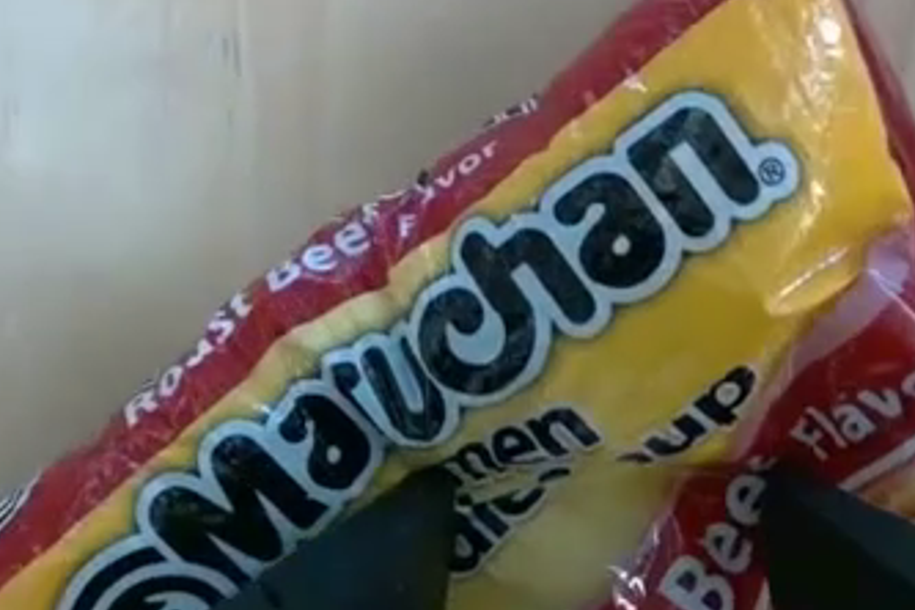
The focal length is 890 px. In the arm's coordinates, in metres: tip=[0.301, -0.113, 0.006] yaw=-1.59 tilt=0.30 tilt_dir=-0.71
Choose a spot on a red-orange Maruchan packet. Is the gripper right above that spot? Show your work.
Red-orange Maruchan packet: pixel (666, 295)
Spot straight below the gripper: (596, 511)
Gap right in the picture ~ -0.001 m
Gap up in the picture ~ 0.028 m
Picture right, in the arm's axes = (cos(yaw), sin(yaw)) = (cos(-1.59), sin(-1.59)) = (-0.019, -1.000)
Picture up, in the arm's axes = (-sin(yaw), cos(yaw)) = (1.000, -0.019)
Move = gap right * picture right + gap up * picture up = -0.001 * (-0.019, -1.000) + 0.028 * (1.000, -0.019) = (0.028, 0.000) m
New position = tip + move = (0.301, -0.113) + (0.028, 0.000) = (0.329, -0.113) m
Distance to move = sqrt(0.028**2 + 0.000**2) = 0.028 m
Lined up (within 0.02 m)? 0.028 >= 0.02, so no
